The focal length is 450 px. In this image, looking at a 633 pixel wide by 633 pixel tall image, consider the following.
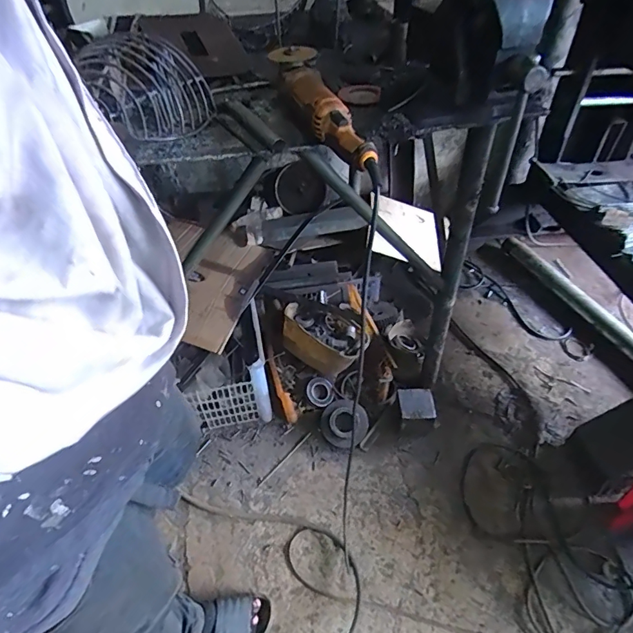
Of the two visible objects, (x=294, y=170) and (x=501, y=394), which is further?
(x=294, y=170)

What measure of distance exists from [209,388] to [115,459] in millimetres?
939

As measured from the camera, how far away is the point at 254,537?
1.14 metres

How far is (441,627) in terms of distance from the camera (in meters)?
1.00

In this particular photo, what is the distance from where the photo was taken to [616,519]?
110.9 centimetres

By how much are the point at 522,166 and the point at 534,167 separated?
123 millimetres

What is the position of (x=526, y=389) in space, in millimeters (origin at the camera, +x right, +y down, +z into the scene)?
(677, 233, 1433)

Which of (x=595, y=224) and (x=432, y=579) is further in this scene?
(x=595, y=224)

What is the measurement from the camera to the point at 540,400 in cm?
139.2

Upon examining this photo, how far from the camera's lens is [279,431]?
1350 millimetres

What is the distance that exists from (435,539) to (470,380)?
530 millimetres

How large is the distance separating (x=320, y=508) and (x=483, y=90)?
1.02 meters

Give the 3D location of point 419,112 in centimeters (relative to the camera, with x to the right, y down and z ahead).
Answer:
(19.3, -38.3, 83.5)

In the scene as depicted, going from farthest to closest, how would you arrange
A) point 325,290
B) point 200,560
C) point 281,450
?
point 325,290, point 281,450, point 200,560

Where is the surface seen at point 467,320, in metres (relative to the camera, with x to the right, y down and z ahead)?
(0.564, 0.016, 1.669)

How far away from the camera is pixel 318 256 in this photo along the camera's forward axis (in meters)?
1.58

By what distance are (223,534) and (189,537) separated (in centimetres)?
8.9

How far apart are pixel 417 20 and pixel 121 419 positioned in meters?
0.87

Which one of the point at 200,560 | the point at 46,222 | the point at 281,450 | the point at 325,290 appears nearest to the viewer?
the point at 46,222

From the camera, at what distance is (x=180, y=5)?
1.11m

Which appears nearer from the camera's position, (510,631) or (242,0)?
(510,631)

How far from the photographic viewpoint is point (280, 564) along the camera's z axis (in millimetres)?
1089

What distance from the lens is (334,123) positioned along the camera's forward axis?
64.5cm
